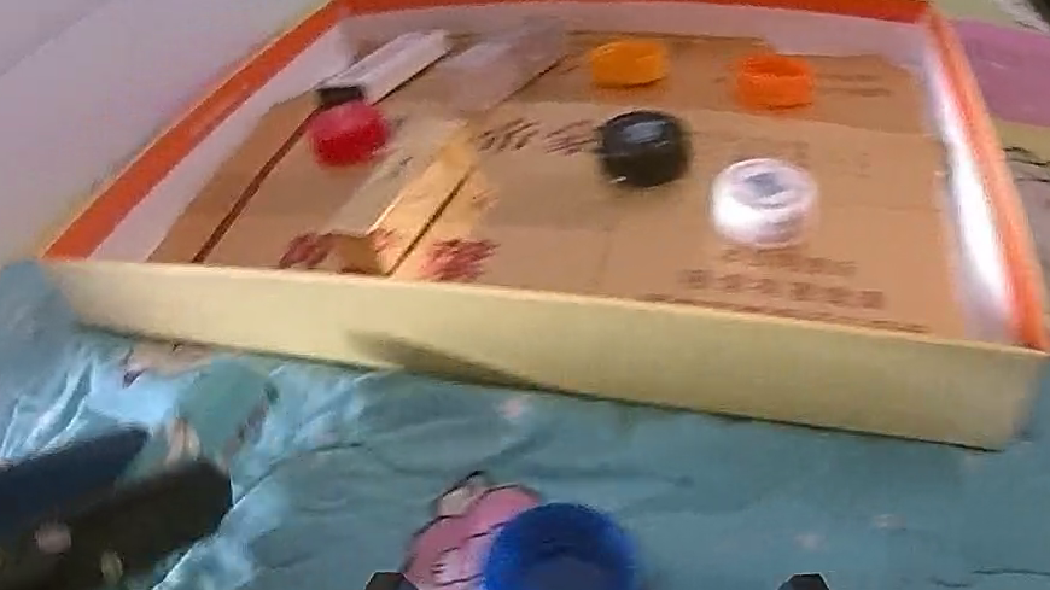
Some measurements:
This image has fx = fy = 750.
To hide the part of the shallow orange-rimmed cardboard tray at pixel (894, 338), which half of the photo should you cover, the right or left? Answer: Right
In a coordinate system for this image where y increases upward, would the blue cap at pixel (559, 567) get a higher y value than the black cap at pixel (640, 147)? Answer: No
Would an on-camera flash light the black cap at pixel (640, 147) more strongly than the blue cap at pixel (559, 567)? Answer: No
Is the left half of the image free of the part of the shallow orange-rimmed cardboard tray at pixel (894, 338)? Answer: Yes
